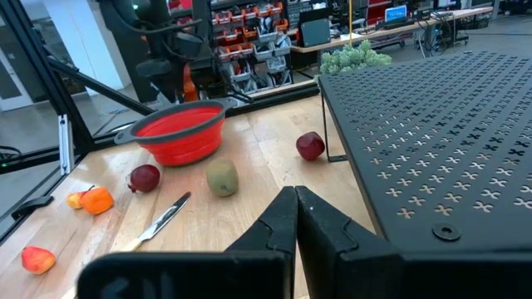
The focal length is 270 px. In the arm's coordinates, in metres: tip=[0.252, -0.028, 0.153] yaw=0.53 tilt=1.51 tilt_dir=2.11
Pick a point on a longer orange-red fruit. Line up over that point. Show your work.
Longer orange-red fruit: at (37, 257)
Going straight down, the gripper lands at: (302, 244)
Error right in the picture: about -0.322 m
Error up in the picture: about 0.149 m, after correcting for the viewing angle (in raw pixels, the point is below the landing spot)
Picture right, in the arm's axes = (cos(yaw), sin(yaw)) = (cos(0.53), sin(0.53)) = (0.863, 0.506)
Picture up, in the arm's axes = (-sin(yaw), cos(yaw)) = (-0.506, 0.863)
Move = error right * picture right + error up * picture up = -0.322 * (0.863, 0.506) + 0.149 * (-0.506, 0.863) = (-0.353, -0.034) m
New position = tip + move = (0.252, -0.028) + (-0.353, -0.034) = (-0.101, -0.062) m
Length of the move = sqrt((-0.353)^2 + (-0.034)^2) = 0.355 m
Already lined up (within 0.02 m)? 0.355 >= 0.02, so no
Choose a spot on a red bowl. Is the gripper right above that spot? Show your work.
Red bowl: at (178, 132)
Going straight down, the gripper lands at: (302, 244)
Error right in the picture: about -0.177 m
Error up in the picture: about 0.337 m
Picture right, in the arm's axes = (cos(yaw), sin(yaw)) = (cos(0.53), sin(0.53)) = (0.863, 0.506)
Picture up, in the arm's axes = (-sin(yaw), cos(yaw)) = (-0.506, 0.863)
Move = error right * picture right + error up * picture up = -0.177 * (0.863, 0.506) + 0.337 * (-0.506, 0.863) = (-0.323, 0.201) m
New position = tip + move = (0.252, -0.028) + (-0.323, 0.201) = (-0.071, 0.173) m
Length of the move = sqrt((-0.323)^2 + 0.201^2) = 0.380 m
Lined up (within 0.02 m)? 0.380 >= 0.02, so no
